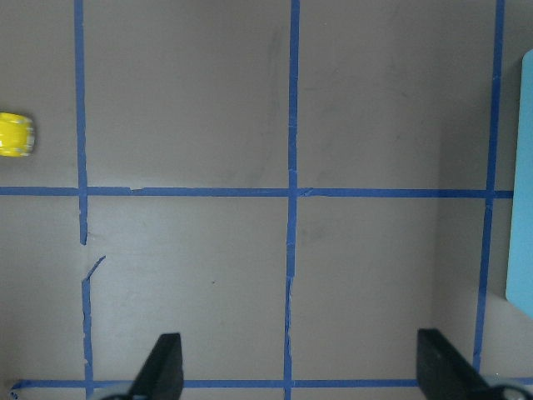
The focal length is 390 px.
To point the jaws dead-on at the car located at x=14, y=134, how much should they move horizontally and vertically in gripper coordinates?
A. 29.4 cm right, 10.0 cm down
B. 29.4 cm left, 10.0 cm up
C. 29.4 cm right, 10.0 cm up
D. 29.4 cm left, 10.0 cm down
B.

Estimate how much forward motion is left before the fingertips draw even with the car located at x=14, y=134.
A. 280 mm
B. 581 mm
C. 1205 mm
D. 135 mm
A.

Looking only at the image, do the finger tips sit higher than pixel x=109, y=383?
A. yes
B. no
A.

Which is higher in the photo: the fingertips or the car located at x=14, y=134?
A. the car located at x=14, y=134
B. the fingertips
A.

